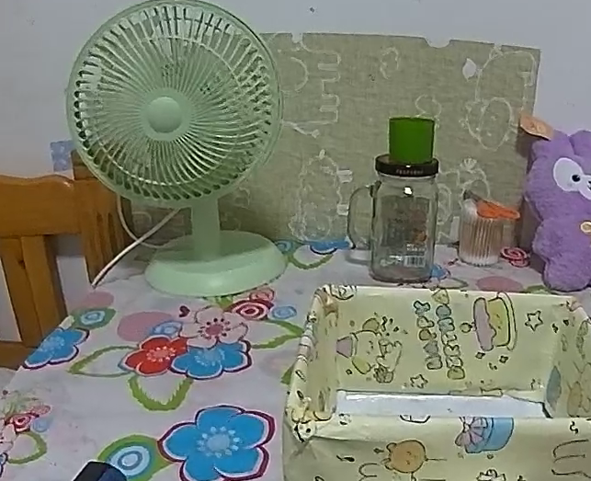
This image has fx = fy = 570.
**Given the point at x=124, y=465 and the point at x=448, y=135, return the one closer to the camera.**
point at x=124, y=465

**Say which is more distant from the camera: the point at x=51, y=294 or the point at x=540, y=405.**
point at x=51, y=294

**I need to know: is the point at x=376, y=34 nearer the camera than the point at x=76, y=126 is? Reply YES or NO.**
NO

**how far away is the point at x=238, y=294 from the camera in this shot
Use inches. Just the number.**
24.6

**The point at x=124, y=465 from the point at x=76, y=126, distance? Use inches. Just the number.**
13.4

